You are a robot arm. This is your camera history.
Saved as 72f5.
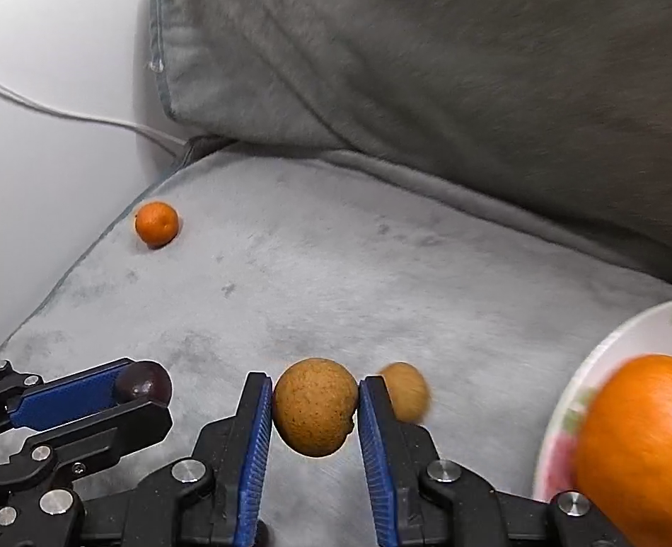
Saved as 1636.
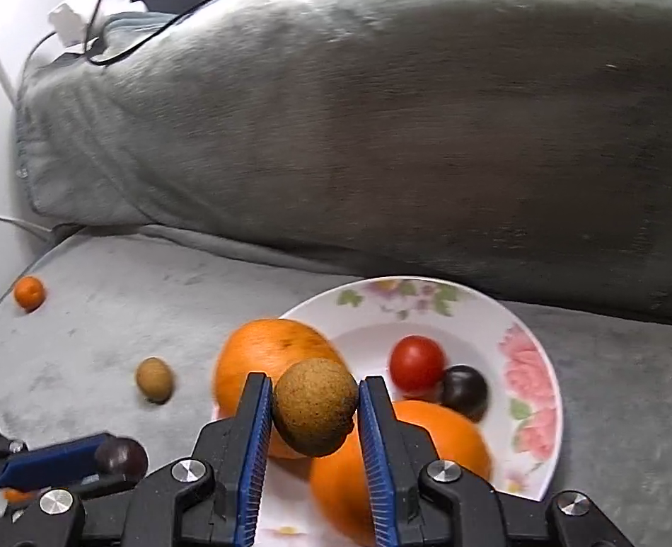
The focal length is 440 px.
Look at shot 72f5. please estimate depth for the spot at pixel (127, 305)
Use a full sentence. The camera's distance to the spot at pixel (127, 305) comes out to 30.6 centimeters.
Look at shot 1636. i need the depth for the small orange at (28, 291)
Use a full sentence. From the lens, the small orange at (28, 291) is about 38.7 centimeters away.
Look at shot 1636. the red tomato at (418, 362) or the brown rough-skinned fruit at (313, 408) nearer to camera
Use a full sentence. The nearer to the camera, of the red tomato at (418, 362) and the brown rough-skinned fruit at (313, 408), is the brown rough-skinned fruit.
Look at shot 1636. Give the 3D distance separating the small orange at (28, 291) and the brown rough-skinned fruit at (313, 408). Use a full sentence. The distance from the small orange at (28, 291) to the brown rough-skinned fruit at (313, 408) is 42.8 centimeters.
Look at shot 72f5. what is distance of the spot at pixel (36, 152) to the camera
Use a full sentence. The spot at pixel (36, 152) is at a depth of 31.1 centimeters.
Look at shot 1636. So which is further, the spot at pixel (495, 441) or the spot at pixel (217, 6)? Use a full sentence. Between the spot at pixel (495, 441) and the spot at pixel (217, 6), the object deeper in the scene is the spot at pixel (217, 6).
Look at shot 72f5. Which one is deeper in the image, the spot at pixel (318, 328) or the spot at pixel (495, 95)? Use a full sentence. For the spot at pixel (495, 95) versus the spot at pixel (318, 328), the deeper object is the spot at pixel (318, 328).
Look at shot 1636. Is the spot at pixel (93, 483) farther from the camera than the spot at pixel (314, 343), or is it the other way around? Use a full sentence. Measured from the camera, the farther of the spot at pixel (93, 483) and the spot at pixel (314, 343) is the spot at pixel (314, 343).
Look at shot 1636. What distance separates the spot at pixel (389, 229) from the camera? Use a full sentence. The picture puts the spot at pixel (389, 229) at a depth of 27.4 centimeters.
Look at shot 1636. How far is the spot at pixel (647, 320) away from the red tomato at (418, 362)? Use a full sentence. The Euclidean distance from the spot at pixel (647, 320) to the red tomato at (418, 362) measures 16.2 centimeters.
